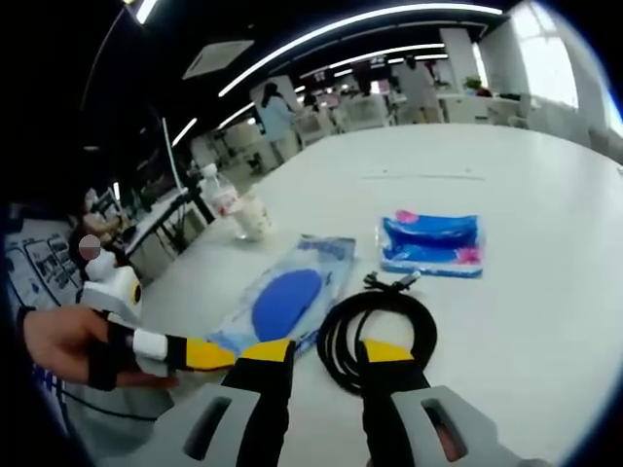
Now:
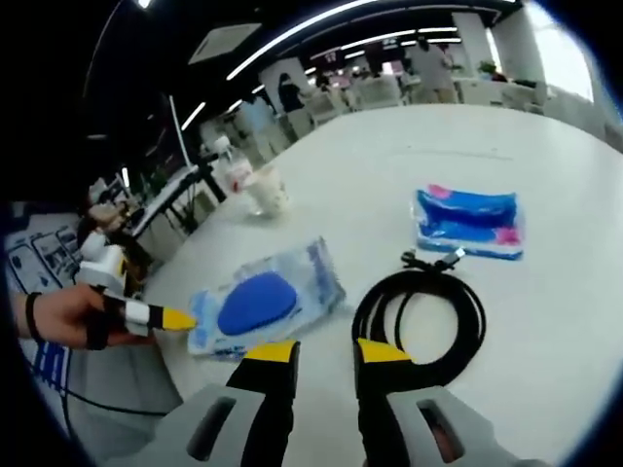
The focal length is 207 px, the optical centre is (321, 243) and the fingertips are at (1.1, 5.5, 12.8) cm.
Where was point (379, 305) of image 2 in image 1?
[342, 322]
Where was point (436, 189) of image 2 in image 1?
[403, 214]
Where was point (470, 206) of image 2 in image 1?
[432, 230]
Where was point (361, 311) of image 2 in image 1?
[325, 329]
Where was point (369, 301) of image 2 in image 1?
[333, 319]
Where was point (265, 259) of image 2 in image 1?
[249, 281]
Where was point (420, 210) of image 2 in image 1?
[384, 236]
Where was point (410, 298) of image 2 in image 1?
[369, 315]
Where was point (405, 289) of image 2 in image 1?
[366, 307]
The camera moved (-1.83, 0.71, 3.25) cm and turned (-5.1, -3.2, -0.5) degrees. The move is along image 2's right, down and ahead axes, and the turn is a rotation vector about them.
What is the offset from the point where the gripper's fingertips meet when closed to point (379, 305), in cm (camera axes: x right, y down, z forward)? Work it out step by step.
In image 1: (342, 322)
Lens distortion: small
Without the rotation = (342, 322) rotated by (5.1, 3.2, 0.5) degrees = (352, 302)
Shift in x = 352 - 379 = -27 px
Pixels from centre = 352 - 321 = 31 px
Depth = (focal length × move right - pixels from centre × move ahead) / shift = (207 × (-1.83) - 31 × 3.25) / (-27) = (-378.81 - 100.75) / (-27) = -479.56 / (-27) = 17.8 cm
Right of the camera ≈ 5.3 cm
Down from the camera ≈ 5.7 cm
Offset = (right, down, depth) - fingertips = (5.3, 5.7, 17.8) - (1.1, 5.5, 12.8) = (4.2, 0.2, 5.0) cm
Between the fingers? no
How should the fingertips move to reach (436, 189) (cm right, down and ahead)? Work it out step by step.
In image 1: (403, 214)
Lens distortion: too large to triangulate
Estimated depth ≈ 25.0 cm
Right of the camera ≈ 16.2 cm
Down from the camera ≈ -7.6 cm
Offset = (right, down, depth) - fingertips = (16.2, -7.6, 25.0) - (1.1, 5.5, 12.8) = (15.1, -13.1, 12.2) cm
Between the fingers? no
